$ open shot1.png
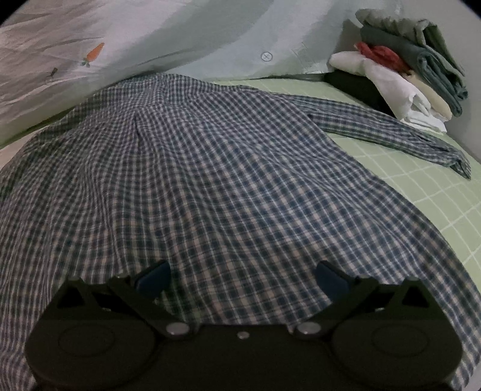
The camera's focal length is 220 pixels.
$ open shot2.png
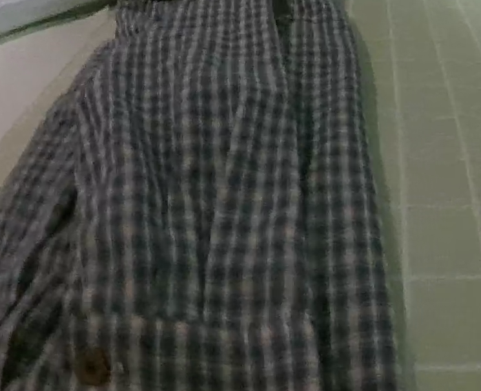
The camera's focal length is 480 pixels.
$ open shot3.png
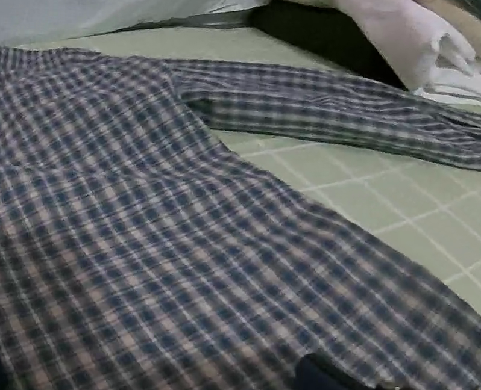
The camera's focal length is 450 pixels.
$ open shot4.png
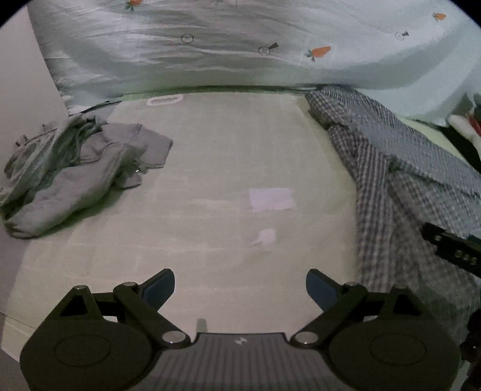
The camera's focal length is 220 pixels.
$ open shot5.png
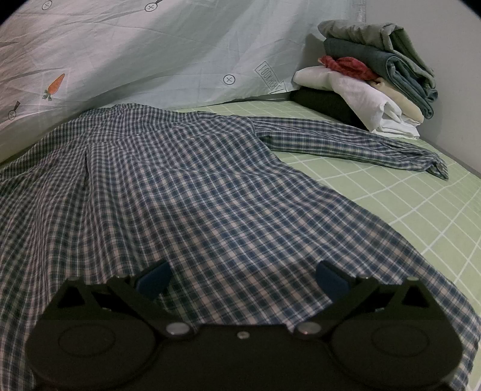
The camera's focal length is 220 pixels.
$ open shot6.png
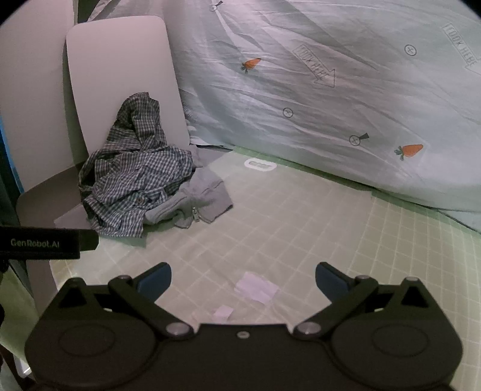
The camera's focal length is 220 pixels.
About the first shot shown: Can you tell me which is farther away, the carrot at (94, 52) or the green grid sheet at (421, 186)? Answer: The carrot
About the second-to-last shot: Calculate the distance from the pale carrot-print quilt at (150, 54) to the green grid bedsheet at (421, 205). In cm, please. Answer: 53.8 cm
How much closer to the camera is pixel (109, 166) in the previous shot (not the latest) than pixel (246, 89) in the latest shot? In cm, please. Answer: 33.3 cm
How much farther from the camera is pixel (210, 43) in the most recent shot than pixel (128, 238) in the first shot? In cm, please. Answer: 39.8 cm
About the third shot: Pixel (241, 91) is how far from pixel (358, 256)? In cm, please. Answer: 15.1 cm
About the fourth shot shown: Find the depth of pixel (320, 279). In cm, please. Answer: 11.4 cm
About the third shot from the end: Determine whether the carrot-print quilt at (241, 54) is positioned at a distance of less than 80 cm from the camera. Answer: Yes
